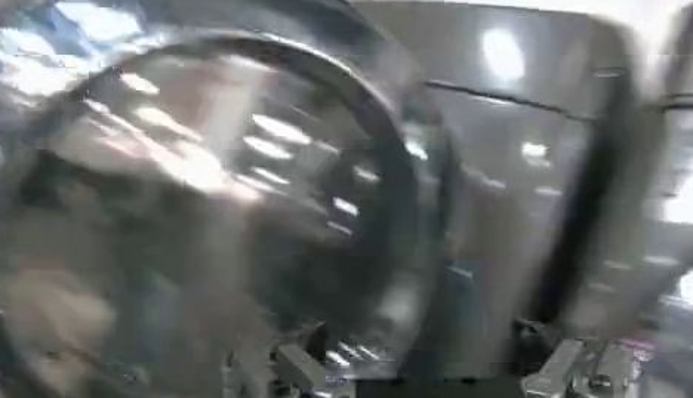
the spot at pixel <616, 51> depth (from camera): 612 millimetres.
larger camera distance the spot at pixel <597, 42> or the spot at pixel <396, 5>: The spot at pixel <396, 5>.
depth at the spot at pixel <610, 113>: 597 millimetres.
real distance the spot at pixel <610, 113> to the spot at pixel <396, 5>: 415 millimetres.
